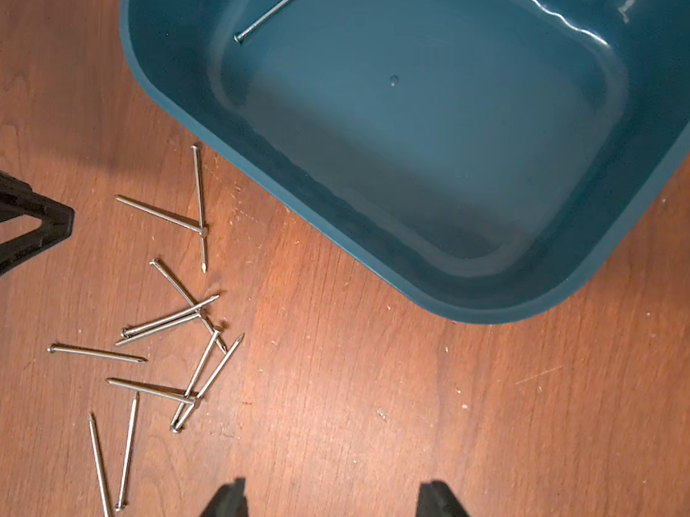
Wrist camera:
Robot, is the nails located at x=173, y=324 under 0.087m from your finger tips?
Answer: No.
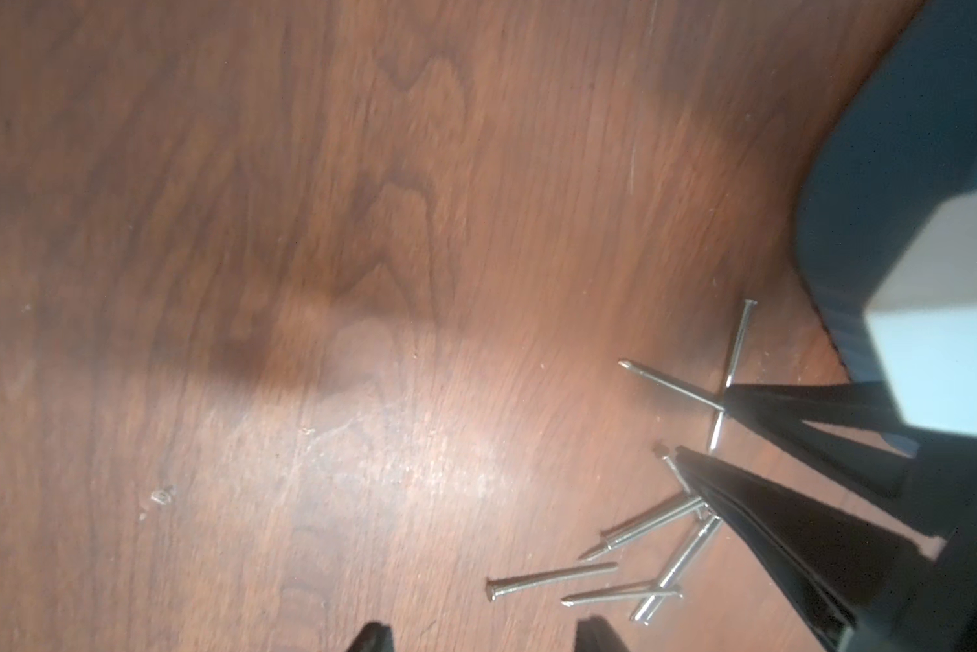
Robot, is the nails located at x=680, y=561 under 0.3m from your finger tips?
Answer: Yes.
